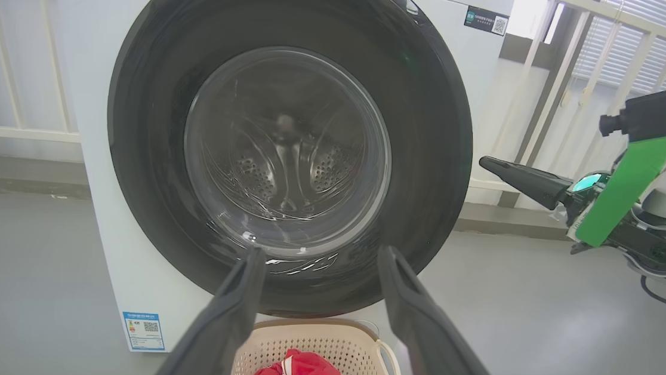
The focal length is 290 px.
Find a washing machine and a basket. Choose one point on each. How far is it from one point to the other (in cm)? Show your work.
Washing machine: at (274, 111), depth ≈ 44.8 cm
Basket: at (340, 339), depth ≈ 59.5 cm
Difference across the image ≈ 43.4 cm
Depth difference = 59.5 - 44.8 = 14.7 cm
Straight-line distance = sqrt(difference across the image^2 + depth difference^2) = sqrt(43.4^2 + 14.7^2) = 45.8 cm
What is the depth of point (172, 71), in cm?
35.4
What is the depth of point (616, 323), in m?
0.88
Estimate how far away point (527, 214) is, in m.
1.57
